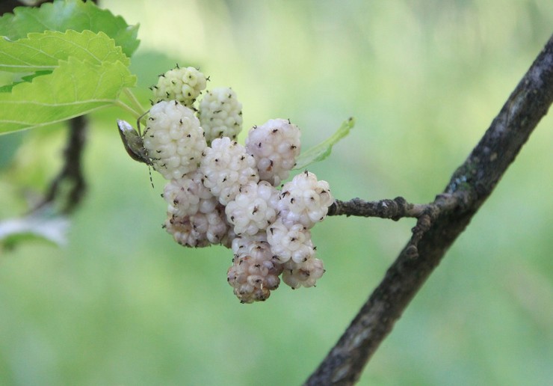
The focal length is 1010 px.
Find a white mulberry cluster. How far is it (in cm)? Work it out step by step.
Location: (233, 184)
Endpoints: (157, 85), (309, 285)
Span in the image = √((309 - 157)² + (285 - 85)²) = 251 px
Actual span ≈ 6.4 cm
Distance from the camera = focal length · actual span / span in the image = 1010 · 6.4 / 251 = 25.8 cm
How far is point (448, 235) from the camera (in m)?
0.297
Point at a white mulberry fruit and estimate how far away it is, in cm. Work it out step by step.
Location: (173, 139)
Endpoints: (167, 101), (180, 177)
Span in the image = √((180 - 167)² + (177 - 101)²) = 77 px
Actual span ≈ 2.0 cm
Distance from the camera = focal length · actual span / span in the image = 1010 · 2.0 / 77 = 26.2 cm
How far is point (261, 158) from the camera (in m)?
0.262
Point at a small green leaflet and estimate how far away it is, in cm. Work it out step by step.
Location: (323, 146)
Endpoints: (294, 169), (354, 121)
Span in the image = √((354 - 294)² + (169 - 121)²) = 77 px
Actual span ≈ 2.1 cm
Distance from the camera = focal length · actual span / span in the image = 1010 · 2.1 / 77 = 27.5 cm
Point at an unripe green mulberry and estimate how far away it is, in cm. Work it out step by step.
Location: (220, 114)
Endpoints: (220, 87), (220, 137)
Span in the image = 137 - 87 = 50 px
Actual span ≈ 1.3 cm
Distance from the camera = focal length · actual span / span in the image = 1010 · 1.3 / 50 = 26.3 cm
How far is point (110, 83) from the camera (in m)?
0.258
